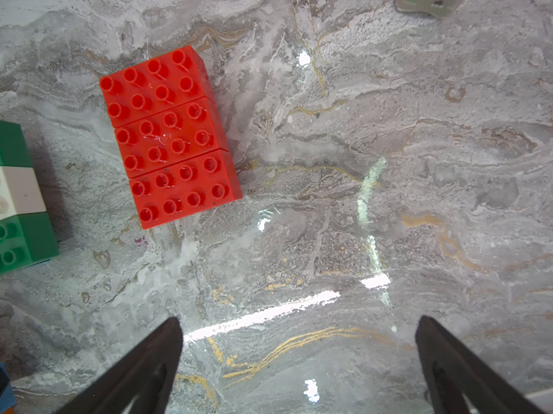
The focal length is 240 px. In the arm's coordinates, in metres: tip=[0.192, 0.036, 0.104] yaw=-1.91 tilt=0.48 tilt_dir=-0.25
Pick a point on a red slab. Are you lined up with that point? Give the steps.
Red slab: pixel (197, 185)
Going straight down, the gripper lands at: (304, 264)
Error right in the picture ≈ -0.068 m
Error up in the picture ≈ 0.055 m
Picture right, in the arm's axes = (cos(yaw), sin(yaw)) = (cos(-1.91), sin(-1.91)) = (-0.333, -0.943)
Picture up, in the arm's axes = (-sin(yaw), cos(yaw)) = (0.943, -0.333)
Move = error right × picture right + error up × picture up = -0.068 × (-0.333, -0.943) + 0.055 × (0.943, -0.333) = (0.075, 0.046) m
Target = tip + move = (0.192, 0.036) + (0.075, 0.046) = (0.267, 0.082) m
Distance to move = √(0.075² + 0.046²) = 0.088 m
Lined up (within 0.02 m)? 0.088 ≥ 0.02, so no
